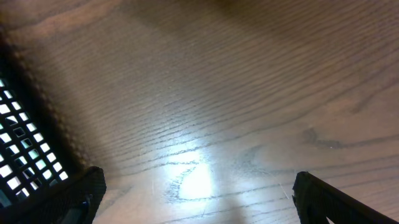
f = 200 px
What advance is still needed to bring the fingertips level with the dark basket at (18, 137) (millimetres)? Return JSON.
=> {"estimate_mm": 86}
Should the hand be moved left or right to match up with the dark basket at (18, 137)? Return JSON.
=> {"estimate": "left"}
